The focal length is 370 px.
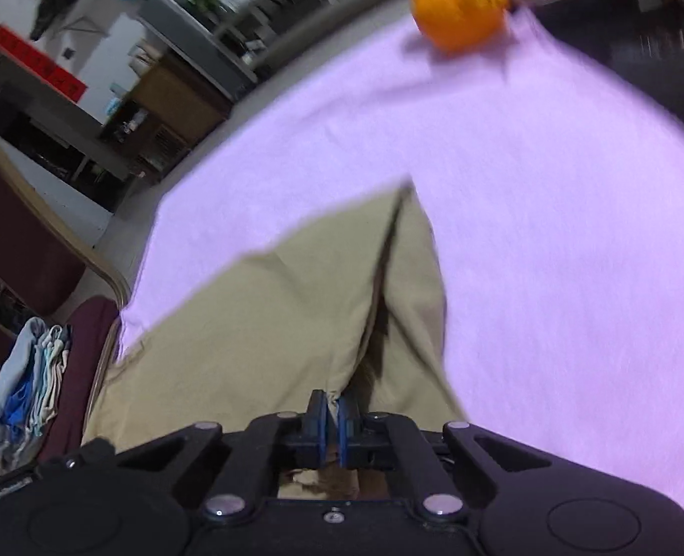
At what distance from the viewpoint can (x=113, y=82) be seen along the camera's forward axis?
2040 mm

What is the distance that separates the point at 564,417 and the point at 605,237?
0.319ft

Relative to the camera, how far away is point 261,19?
185.8 cm

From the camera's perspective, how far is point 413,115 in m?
0.310

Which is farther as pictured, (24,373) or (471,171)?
(24,373)

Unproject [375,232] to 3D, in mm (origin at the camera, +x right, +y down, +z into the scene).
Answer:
(19, -26, 209)

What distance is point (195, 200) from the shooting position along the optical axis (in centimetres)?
53.6

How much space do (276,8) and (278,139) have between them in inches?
80.38

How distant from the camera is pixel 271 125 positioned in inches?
19.60

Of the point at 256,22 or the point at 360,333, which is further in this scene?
the point at 256,22

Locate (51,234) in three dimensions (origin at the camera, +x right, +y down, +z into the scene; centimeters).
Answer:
(-49.4, -8.6, 48.5)

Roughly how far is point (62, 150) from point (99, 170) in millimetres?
515

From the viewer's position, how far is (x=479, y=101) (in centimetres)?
26.8

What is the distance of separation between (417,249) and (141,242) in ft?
7.468

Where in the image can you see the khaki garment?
[278,324]

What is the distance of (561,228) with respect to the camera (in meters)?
0.178

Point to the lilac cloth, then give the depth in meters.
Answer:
[552, 239], 0.179 meters

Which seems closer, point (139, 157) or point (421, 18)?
point (421, 18)

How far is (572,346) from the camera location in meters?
0.147
